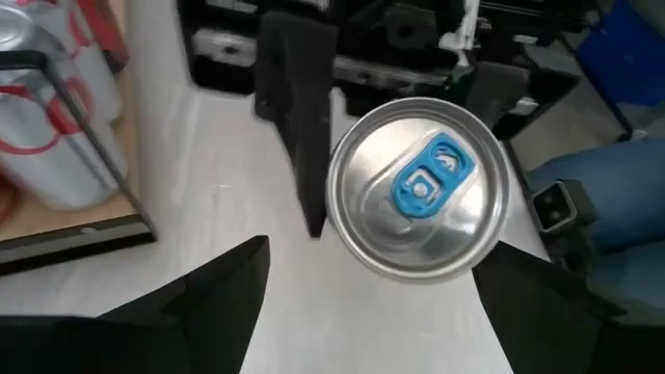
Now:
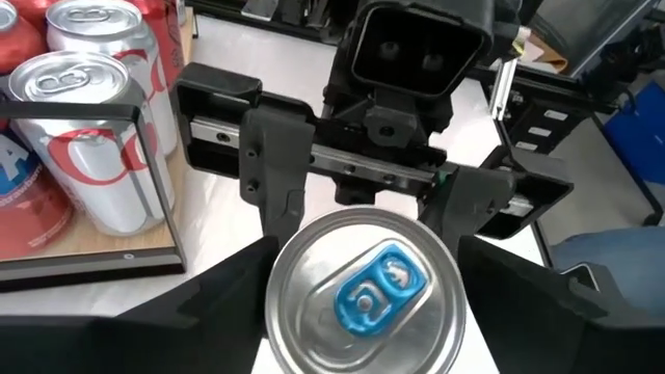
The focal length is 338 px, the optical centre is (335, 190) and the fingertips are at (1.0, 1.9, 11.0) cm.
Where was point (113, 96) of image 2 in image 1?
[14, 45]
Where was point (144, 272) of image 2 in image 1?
[111, 246]
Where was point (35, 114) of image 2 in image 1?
out of view
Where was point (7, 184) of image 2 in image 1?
out of view
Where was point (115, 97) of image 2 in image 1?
[16, 46]
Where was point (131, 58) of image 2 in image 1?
[39, 6]
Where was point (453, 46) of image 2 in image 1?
out of view
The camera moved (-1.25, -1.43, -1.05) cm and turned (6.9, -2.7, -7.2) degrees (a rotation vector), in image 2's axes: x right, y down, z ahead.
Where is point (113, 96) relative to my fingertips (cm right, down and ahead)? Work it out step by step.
Match in image 1: (14, 45)
Lens distortion: small
With the camera's turn undone = (14, 45) rotated by (-6.9, 2.7, 7.2) degrees = (73, 61)
Shift in x = 73 - 113 = -40 px
Pixels from centre = 73 - 335 = -262 px
Depth = (focal length × move right - pixels from centre × move ahead) / shift = (338 × (-1.25) - (-262) × (-1.05)) / (-40) = (-422.5 - 275.1) / (-40) = -697.6 / (-40) = 17.4 cm
Right of the camera ≈ -11.6 cm
Down from the camera ≈ -4.9 cm
From the fingertips = (right, down, depth) - fingertips = (-11.6, -4.9, 17.4) - (1.0, 1.9, 11.0) = (-12.6, -6.8, 6.4) cm
Between the fingers? no
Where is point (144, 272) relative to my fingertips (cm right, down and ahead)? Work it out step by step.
Match in image 1: (111, 246)
Lens distortion: small
With the camera's turn undone = (111, 246) rotated by (-6.9, 2.7, 7.2) degrees = (121, 259)
Shift in x = 121 - 144 = -23 px
Pixels from centre = 121 - 335 = -214 px
Depth = (focal length × move right - pixels from centre × move ahead) / shift = (338 × (-1.25) - (-214) × (-1.05)) / (-23) = (-422.5 - 224.7) / (-23) = -647.2 / (-23) = 28.1 cm
Right of the camera = (x - centre x) × depth / focal length = (144 - 335) × 28.1 / 338 = -15.9 cm
Down from the camera = (y - centre y) × depth / focal length = (272 - 190) × 28.1 / 338 = 6.8 cm
From the fingertips = (right, down, depth) - fingertips = (-15.9, 6.8, 28.1) - (1.0, 1.9, 11.0) = (-16.9, 4.9, 17.1) cm
Between the fingers? no
